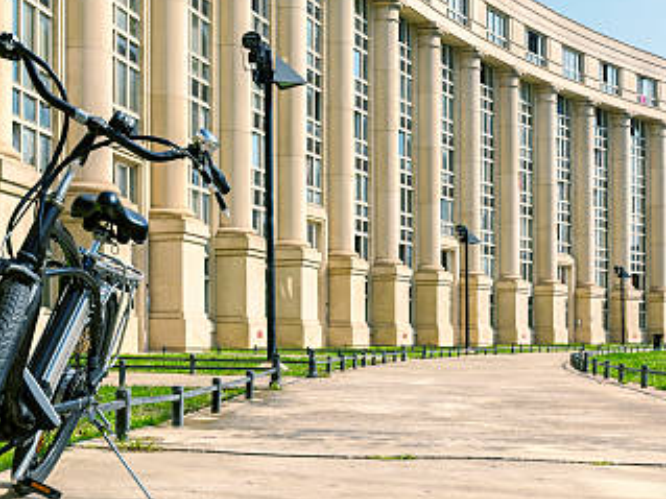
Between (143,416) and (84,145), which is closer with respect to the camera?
(84,145)

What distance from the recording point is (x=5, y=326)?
4.90 metres

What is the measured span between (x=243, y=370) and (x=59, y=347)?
20148mm

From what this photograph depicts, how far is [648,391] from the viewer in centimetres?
2556

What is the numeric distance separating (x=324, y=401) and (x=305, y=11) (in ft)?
120

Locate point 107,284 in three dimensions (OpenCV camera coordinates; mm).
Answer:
(-1277, 202, 6639)

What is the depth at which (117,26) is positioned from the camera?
124 feet

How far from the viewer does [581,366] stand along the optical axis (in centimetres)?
3695

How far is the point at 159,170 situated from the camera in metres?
38.6

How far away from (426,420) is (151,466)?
6.95m

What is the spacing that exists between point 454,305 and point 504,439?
5609 cm

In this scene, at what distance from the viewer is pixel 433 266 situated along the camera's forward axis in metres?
65.7

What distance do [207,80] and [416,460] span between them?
35490 millimetres

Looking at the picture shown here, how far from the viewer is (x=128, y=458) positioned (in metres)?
9.96

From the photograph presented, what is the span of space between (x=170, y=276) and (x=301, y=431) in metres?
24.8

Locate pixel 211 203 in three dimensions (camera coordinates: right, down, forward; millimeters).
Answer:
(-4642, -1762, 45154)

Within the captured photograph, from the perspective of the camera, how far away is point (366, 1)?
6211 centimetres

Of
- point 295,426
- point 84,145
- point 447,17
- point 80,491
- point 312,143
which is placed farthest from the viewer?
point 447,17

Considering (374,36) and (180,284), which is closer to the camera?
(180,284)

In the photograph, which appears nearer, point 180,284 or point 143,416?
point 143,416

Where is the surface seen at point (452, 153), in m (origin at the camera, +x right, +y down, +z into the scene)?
(7.22, -5.86, 72.84)

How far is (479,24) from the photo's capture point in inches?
2924

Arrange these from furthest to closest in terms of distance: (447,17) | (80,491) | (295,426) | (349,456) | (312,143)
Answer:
(447,17) > (312,143) > (295,426) > (349,456) > (80,491)
